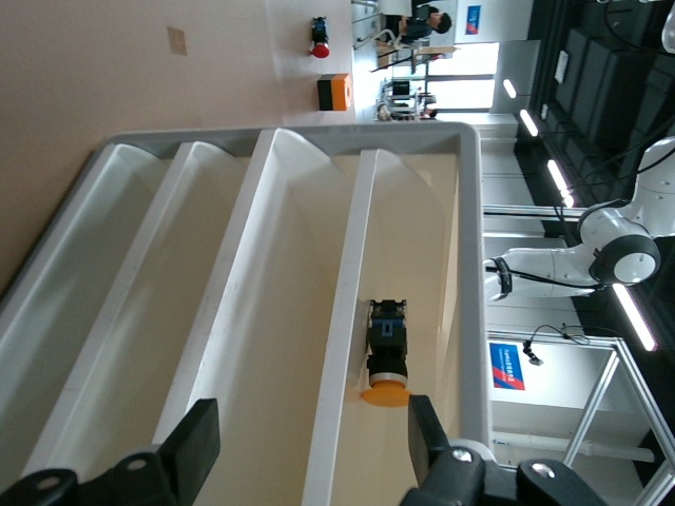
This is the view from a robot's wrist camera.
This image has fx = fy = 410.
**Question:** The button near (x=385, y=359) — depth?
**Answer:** 27.2 centimetres

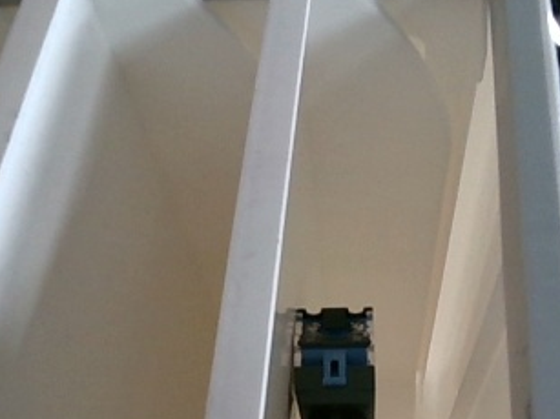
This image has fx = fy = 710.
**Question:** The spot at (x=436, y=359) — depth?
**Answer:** 34.1 centimetres

